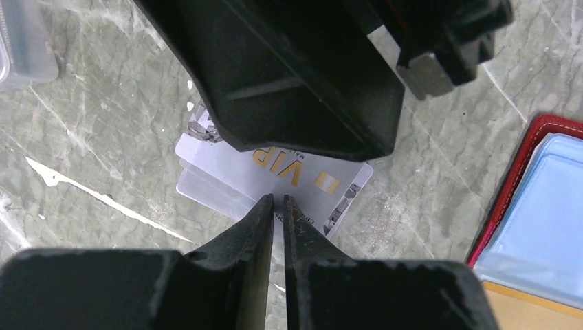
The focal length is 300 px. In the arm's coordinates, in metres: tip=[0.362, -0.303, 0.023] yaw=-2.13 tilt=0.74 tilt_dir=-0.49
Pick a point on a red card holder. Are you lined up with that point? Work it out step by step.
Red card holder: at (547, 124)
Where the gripper would land if it went straight down: (280, 196)
Gap right in the image ~ 0.128 m
Gap up in the image ~ 0.040 m
Image right, in the arm's axes = (cos(yaw), sin(yaw)) = (cos(-2.13), sin(-2.13)) = (-0.531, -0.848)
Image up, in the arm's axes = (-sin(yaw), cos(yaw)) = (0.848, -0.531)
Move = gap right * image right + gap up * image up = 0.128 * (-0.531, -0.848) + 0.040 * (0.848, -0.531) = (-0.034, -0.130) m
New position = tip + move = (0.362, -0.303) + (-0.034, -0.130) = (0.328, -0.433) m
Length of the move = sqrt((-0.034)**2 + (-0.130)**2) = 0.134 m
Lined up (within 0.02 m)? 0.134 >= 0.02, so no
